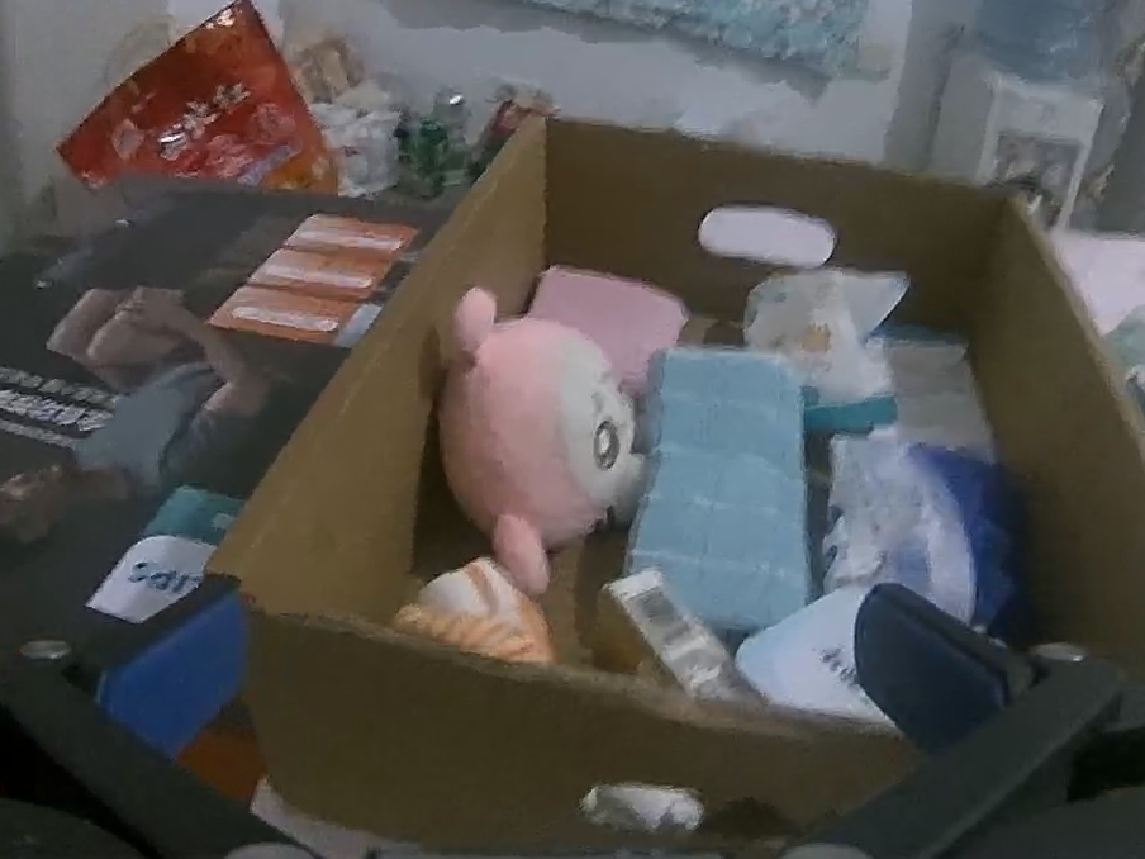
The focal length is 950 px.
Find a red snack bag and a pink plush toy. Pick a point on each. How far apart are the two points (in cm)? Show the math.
Red snack bag: pixel (200, 105), depth: about 141.1 cm
Pink plush toy: pixel (542, 447), depth: about 36.3 cm
Offset across the image: about 72.1 cm
Depth offset = 141.1 - 36.3 = 104.8 cm
Straight-line distance = sqrt(offset across the image^2 + depth offset^2) = sqrt(72.1^2 + 104.8^2) = 127.2 cm
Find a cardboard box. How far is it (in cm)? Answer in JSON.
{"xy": [340, 397], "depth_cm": 30.2}
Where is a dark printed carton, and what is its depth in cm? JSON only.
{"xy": [36, 397], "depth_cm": 55.8}
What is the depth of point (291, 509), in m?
0.27
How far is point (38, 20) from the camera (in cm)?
131.9
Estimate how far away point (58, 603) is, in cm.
41.9
